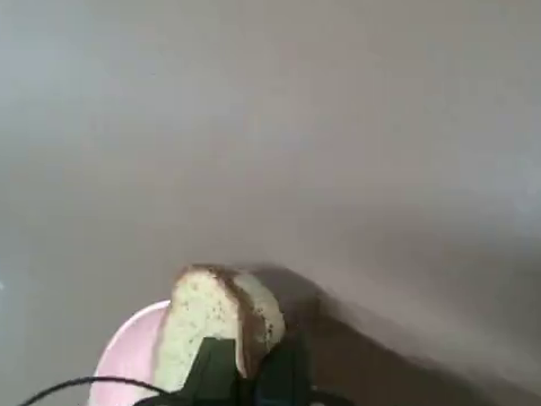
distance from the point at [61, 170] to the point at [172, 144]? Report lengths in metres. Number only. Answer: 0.145
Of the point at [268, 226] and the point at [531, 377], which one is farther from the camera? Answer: point at [268, 226]
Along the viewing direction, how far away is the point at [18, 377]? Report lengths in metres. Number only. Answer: 0.407
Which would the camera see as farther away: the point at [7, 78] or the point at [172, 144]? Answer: point at [7, 78]
